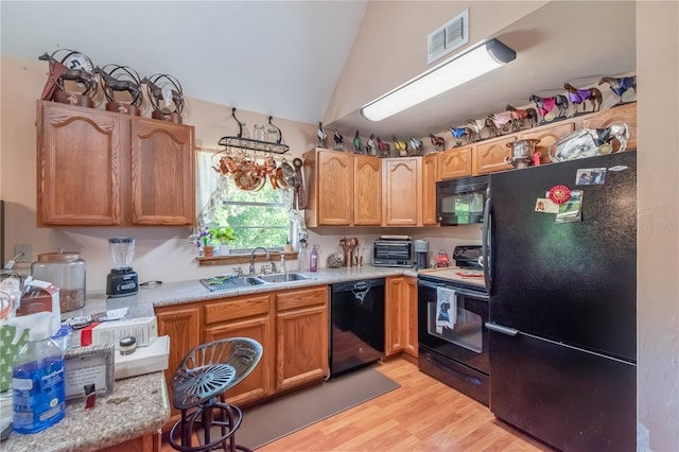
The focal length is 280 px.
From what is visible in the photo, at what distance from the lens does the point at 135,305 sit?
1717mm

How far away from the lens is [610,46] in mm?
1750

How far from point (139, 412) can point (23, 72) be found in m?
2.46

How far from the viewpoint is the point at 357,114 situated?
108 inches

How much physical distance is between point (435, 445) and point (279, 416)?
1.08 meters

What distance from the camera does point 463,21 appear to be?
176 centimetres

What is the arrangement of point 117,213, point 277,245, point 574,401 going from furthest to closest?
point 277,245, point 117,213, point 574,401

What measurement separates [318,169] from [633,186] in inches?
87.6

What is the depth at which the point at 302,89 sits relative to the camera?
2.79 m

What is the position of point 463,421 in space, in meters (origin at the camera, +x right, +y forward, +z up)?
(0.88, 2.01, -1.39)

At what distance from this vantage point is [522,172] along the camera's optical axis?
1838mm

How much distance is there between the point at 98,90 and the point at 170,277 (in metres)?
1.50

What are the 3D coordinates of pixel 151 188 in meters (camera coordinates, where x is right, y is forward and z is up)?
(-1.34, 2.02, 0.27)

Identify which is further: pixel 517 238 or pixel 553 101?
pixel 553 101

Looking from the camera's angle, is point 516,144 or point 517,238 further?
point 516,144

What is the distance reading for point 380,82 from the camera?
238 cm

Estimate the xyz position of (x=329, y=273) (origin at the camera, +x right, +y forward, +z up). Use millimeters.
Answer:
(-101, 2834, -472)

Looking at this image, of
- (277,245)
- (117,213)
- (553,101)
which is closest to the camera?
(117,213)

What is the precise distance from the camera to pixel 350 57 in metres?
2.72

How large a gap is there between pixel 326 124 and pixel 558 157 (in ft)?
6.88

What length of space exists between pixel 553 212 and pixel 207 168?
8.53ft

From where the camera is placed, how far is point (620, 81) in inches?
73.7
